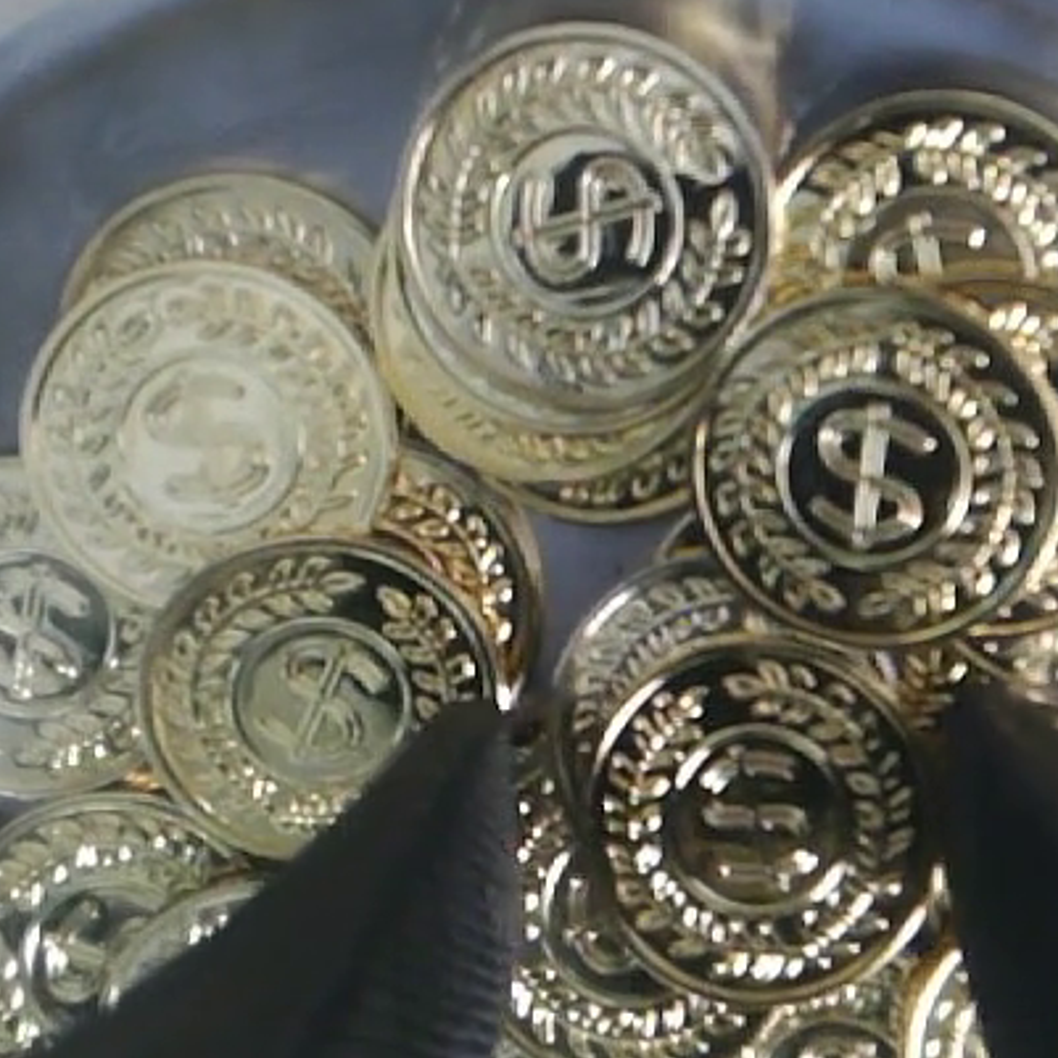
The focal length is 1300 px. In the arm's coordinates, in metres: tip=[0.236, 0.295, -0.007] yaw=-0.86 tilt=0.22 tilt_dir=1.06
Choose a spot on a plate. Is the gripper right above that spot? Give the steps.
Plate: pixel (267, 59)
Where the gripper would land: (728, 761)
Gap right in the image ~ -0.045 m
Gap up in the image ~ 0.065 m
Image right, in the arm's axes = (cos(yaw), sin(yaw)) = (cos(-0.86), sin(-0.86)) = (0.652, -0.758)
Image up, in the arm's axes = (-sin(yaw), cos(yaw)) = (0.758, 0.652)
Move = gap right * image right + gap up * image up = -0.045 * (0.652, -0.758) + 0.065 * (0.758, 0.652) = (0.020, 0.076) m
New position = tip + move = (0.236, 0.295) + (0.020, 0.076) = (0.256, 0.371) m
Distance to move = sqrt(0.020**2 + 0.076**2) = 0.079 m
Lined up (within 0.02 m)? 0.079 >= 0.02, so no
